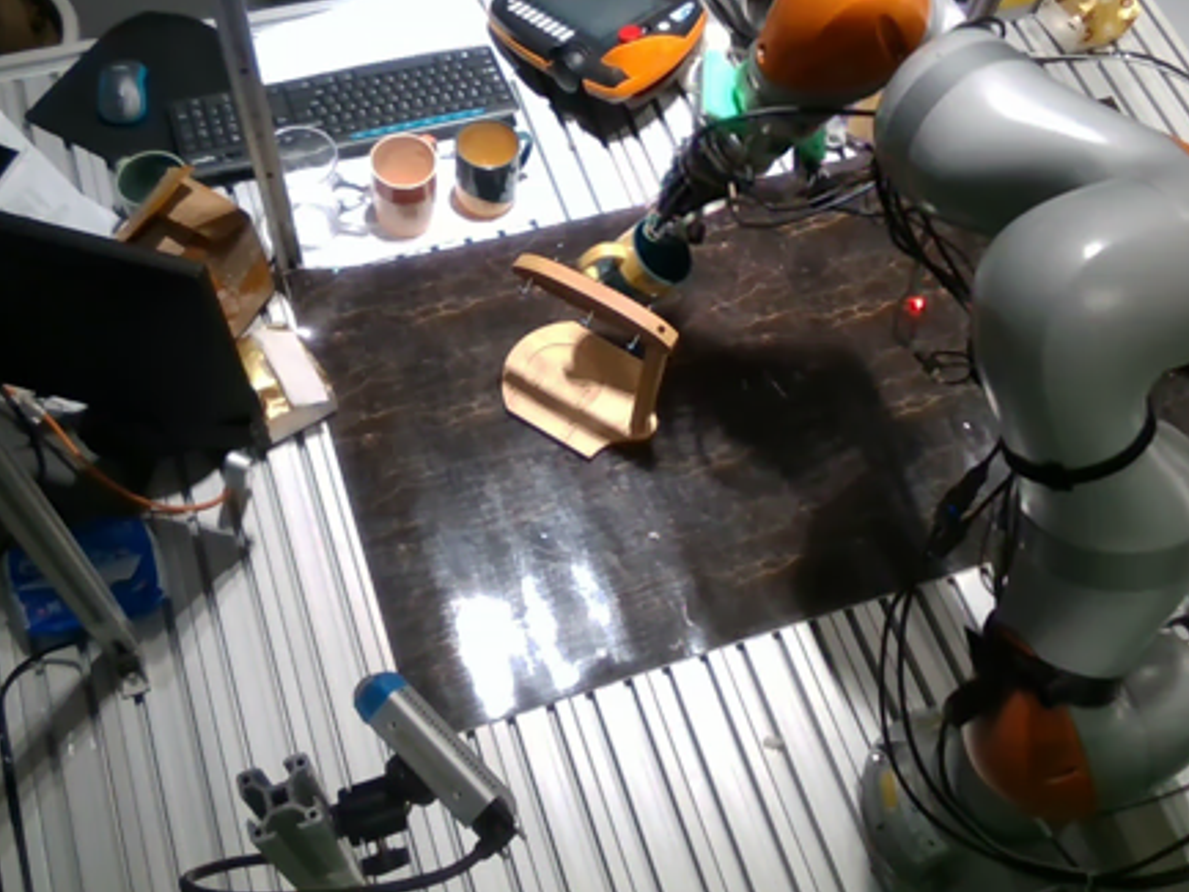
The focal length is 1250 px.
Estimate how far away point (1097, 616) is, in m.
0.90
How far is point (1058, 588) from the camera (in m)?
0.91
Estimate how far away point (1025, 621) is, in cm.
93.7
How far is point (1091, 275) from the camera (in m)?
0.77
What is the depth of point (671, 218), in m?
1.35
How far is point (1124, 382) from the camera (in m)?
0.80
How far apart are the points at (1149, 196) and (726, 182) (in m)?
0.52
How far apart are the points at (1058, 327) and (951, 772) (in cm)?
40.7
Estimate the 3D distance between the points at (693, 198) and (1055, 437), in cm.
56.6
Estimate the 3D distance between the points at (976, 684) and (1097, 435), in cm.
25.2
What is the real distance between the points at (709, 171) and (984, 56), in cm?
37.5
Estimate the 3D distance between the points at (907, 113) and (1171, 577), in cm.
38.9
